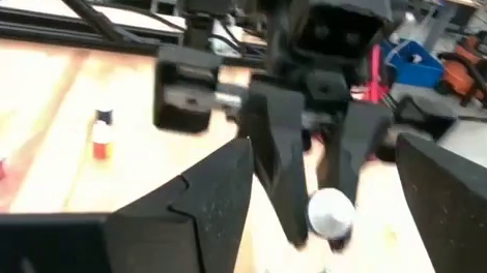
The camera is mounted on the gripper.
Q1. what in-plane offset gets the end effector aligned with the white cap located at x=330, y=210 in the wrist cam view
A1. right 5 mm and down 43 mm

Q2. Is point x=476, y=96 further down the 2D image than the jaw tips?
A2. no

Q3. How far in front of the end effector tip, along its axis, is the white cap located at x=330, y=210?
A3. 19 mm

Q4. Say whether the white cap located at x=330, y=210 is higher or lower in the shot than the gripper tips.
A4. lower

